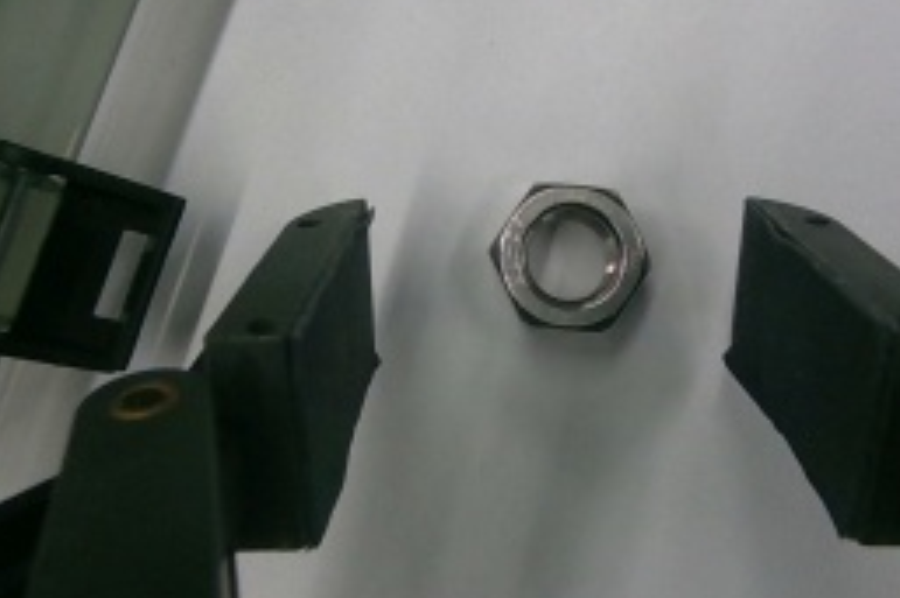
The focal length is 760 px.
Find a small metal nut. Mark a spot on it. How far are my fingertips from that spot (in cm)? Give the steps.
Where the fingertips would meet: at (561, 253), depth ≈ 11.4 cm
Small metal nut: at (583, 316), depth ≈ 10.8 cm
Forward = object depth - fingertip depth = 10.8 - 11.4 = -0.6 cm
Right of the fingertips ≈ 0.3 cm
Down from the fingertips ≈ 0.9 cm
Total distance = √(forward² + right² + down²) = √((-0.6)² + 0.3² + 0.9²) = 1.1 cm
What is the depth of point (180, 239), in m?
0.121
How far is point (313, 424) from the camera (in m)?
0.071
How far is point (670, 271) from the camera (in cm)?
12.0
